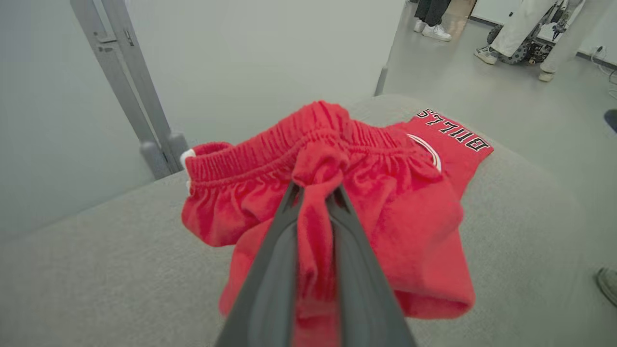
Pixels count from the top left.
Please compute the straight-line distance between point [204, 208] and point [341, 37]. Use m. 0.833 m
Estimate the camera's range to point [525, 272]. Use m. 0.313 m
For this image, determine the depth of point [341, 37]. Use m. 0.802 m
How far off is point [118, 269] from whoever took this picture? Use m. 0.264 m
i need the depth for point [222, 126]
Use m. 0.710 m
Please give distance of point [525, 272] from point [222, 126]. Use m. 0.737 m
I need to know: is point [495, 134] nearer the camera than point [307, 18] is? no
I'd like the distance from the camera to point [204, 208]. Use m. 0.134 m
